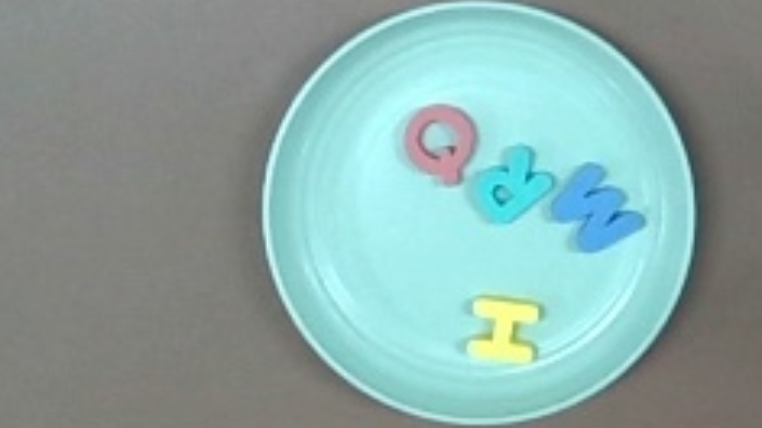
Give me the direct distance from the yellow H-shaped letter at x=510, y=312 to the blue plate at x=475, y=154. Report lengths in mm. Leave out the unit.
79
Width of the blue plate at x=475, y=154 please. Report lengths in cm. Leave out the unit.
19.9
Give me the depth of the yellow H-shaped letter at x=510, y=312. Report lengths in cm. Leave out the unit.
60.8
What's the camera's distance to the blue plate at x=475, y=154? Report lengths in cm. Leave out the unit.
59.9
